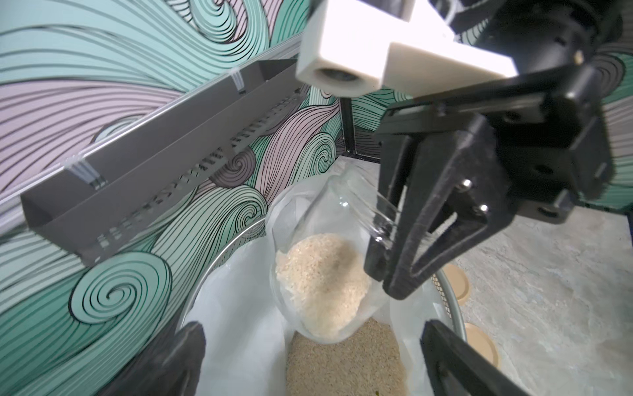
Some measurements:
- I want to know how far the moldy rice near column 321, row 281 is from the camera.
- 17.3 cm
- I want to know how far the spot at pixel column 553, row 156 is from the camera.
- 9.3 cm
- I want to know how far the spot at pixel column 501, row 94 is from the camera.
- 9.5 cm
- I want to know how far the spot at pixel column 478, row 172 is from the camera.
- 10.3 cm
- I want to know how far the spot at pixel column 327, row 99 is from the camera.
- 72.4 cm
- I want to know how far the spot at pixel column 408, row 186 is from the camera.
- 11.5 cm
